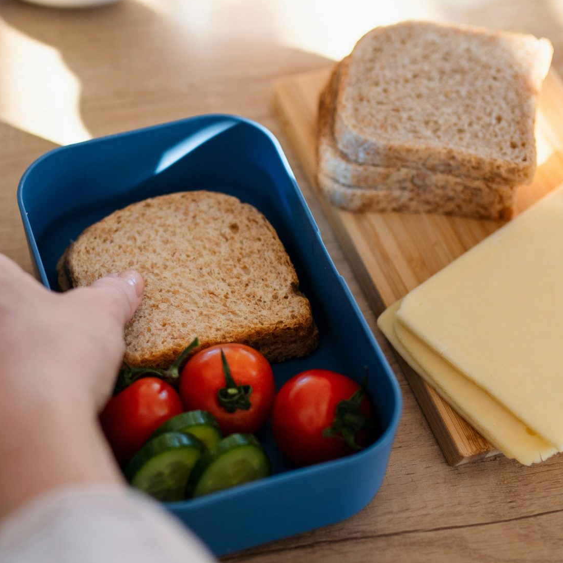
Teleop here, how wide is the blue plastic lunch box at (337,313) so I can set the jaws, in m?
0.136 metres

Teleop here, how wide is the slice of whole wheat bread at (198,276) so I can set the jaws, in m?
0.120 metres

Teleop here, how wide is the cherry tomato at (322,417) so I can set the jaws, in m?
0.043 metres

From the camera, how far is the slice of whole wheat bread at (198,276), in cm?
56.2 centimetres

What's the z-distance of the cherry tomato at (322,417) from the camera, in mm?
491 millimetres

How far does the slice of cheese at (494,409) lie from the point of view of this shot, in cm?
52.4 centimetres

